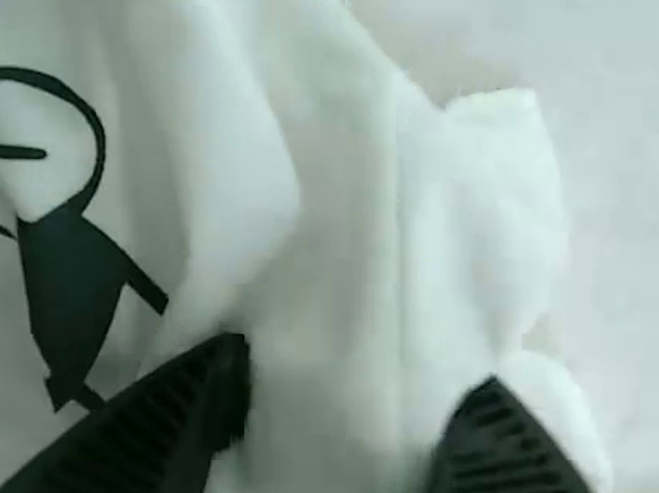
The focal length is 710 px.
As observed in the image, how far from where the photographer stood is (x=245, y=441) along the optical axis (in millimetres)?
124

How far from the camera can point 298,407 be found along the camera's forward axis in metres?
0.118

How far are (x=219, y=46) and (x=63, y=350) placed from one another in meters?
0.066

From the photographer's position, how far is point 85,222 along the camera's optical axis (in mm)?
131

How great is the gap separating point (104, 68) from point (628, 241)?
0.339ft

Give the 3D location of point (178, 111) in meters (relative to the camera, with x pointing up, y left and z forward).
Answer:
(0.023, 0.026, 0.122)

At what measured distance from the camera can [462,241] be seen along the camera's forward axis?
12.3 centimetres

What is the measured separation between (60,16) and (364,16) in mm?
55

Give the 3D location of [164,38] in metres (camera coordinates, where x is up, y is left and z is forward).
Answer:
(0.035, 0.028, 0.120)

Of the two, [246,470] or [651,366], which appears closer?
[246,470]

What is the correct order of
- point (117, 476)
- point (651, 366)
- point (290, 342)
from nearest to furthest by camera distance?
1. point (117, 476)
2. point (290, 342)
3. point (651, 366)

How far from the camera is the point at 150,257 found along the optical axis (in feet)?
0.434

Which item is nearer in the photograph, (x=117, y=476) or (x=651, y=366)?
(x=117, y=476)

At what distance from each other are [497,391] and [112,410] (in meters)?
0.061

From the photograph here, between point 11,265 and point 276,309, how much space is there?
54mm

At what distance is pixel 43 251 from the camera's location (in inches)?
5.12

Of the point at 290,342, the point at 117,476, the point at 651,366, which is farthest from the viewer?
the point at 651,366

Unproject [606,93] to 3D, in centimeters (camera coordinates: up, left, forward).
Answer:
(2.8, -5.1, 13.6)

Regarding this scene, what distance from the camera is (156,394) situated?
0.112 metres

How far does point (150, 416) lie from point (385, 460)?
0.121 feet

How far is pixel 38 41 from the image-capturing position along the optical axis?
126 millimetres

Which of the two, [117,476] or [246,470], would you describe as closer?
[117,476]

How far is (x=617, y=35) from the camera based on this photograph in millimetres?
134
